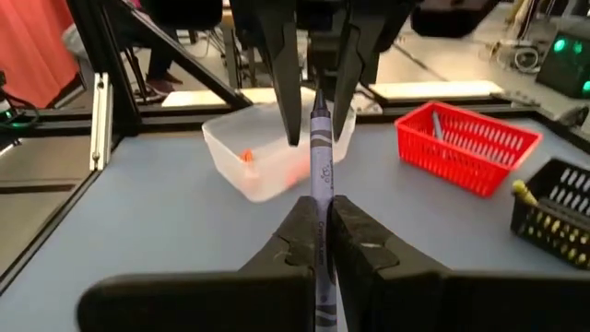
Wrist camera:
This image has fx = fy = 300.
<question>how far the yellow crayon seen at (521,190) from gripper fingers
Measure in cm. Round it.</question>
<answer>approx. 28 centimetres</answer>
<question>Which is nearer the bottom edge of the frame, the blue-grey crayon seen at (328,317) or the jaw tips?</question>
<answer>the blue-grey crayon seen at (328,317)</answer>
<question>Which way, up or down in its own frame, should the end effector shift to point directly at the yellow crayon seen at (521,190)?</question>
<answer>down</answer>
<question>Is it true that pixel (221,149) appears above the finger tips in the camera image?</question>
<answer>yes</answer>
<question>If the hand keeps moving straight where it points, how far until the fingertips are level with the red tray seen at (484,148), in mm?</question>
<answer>approx. 317 millimetres</answer>
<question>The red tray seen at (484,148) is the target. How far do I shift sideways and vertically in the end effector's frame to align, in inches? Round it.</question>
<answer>10 inches to the right; 3 inches down</answer>
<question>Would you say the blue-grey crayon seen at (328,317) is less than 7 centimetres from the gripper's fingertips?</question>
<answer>yes</answer>
